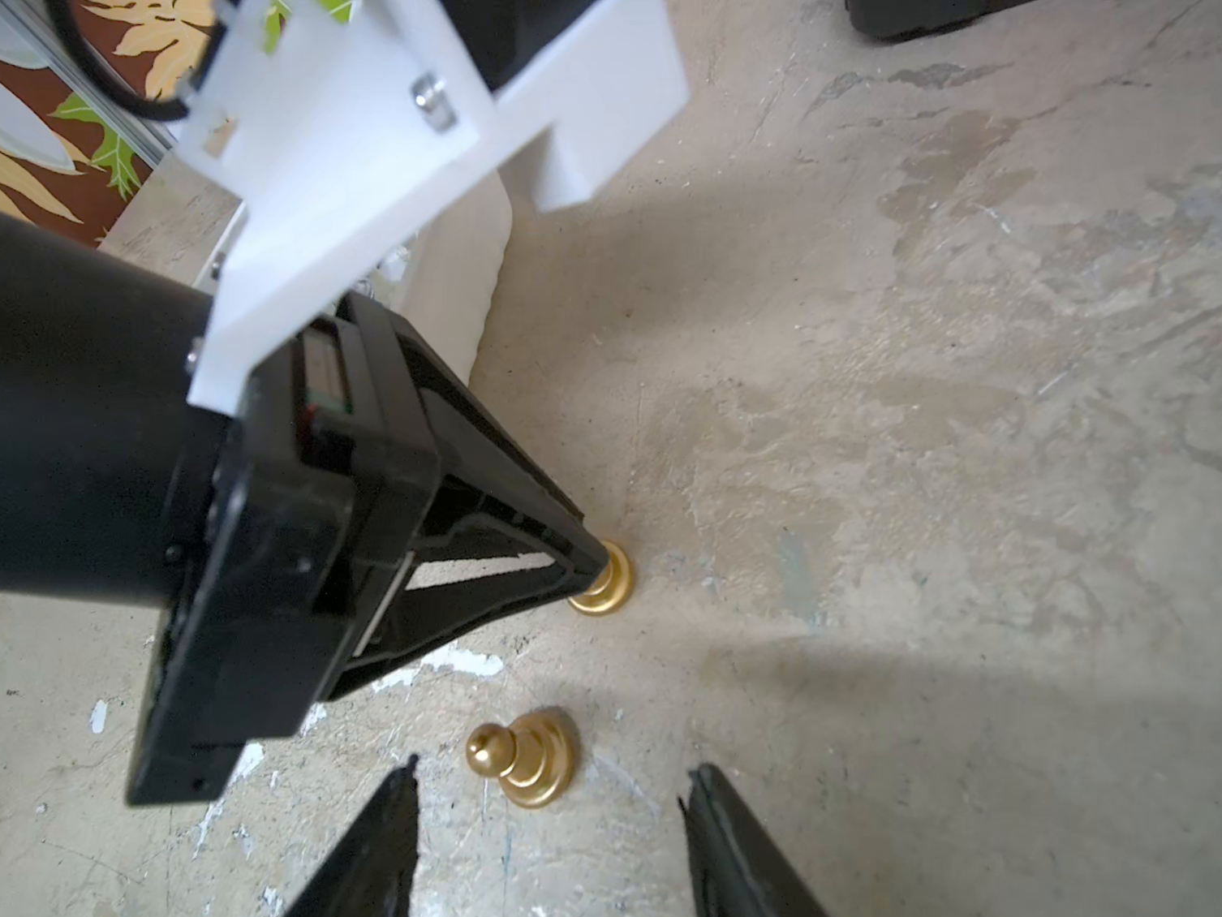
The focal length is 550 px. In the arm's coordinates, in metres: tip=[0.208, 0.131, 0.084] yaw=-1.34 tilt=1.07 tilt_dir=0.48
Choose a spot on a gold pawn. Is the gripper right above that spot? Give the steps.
Gold pawn: pixel (527, 752)
Where the gripper would land: (663, 817)
Error right in the picture ≈ -0.035 m
Error up in the picture ≈ 0.016 m
Picture right, in the arm's axes = (cos(yaw), sin(yaw)) = (cos(-1.34), sin(-1.34)) = (0.229, -0.973)
Picture up, in the arm's axes = (-sin(yaw), cos(yaw)) = (0.973, 0.229)
Move = error right · picture right + error up · picture up = -0.035 · (0.229, -0.973) + 0.016 · (0.973, 0.229) = (0.008, 0.038) m
Goal = tip + move = (0.208, 0.131) + (0.008, 0.038) = (0.216, 0.169) m
Length of the move = √(0.008² + 0.038²) = 0.039 m
Lined up (within 0.02 m)? 0.039 ≥ 0.02, so no
